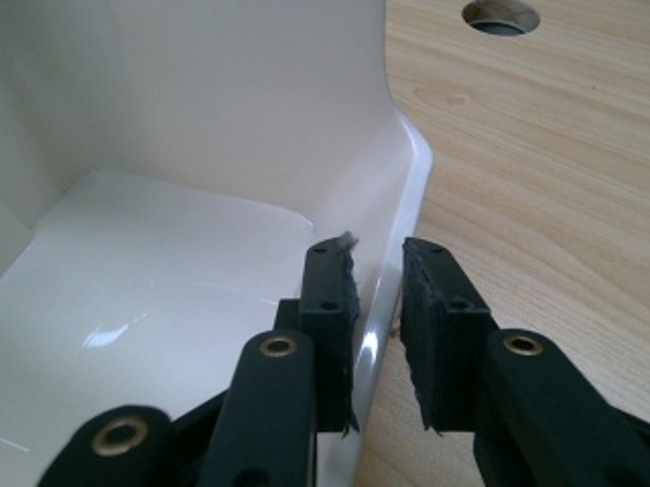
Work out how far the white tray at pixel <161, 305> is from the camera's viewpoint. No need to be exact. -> The depth is 17 cm.
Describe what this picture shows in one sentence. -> A black two-fingered gripper is positioned with its fingers on either side of the edge of a glossy white container on a light wood-grain surface.
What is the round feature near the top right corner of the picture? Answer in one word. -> Hole
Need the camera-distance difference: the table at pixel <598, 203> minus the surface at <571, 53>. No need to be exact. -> Roughly -7 cm.
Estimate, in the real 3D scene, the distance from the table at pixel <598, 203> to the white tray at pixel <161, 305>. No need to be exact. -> Estimated: 19 cm.
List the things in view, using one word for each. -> gripper, container, table, hole
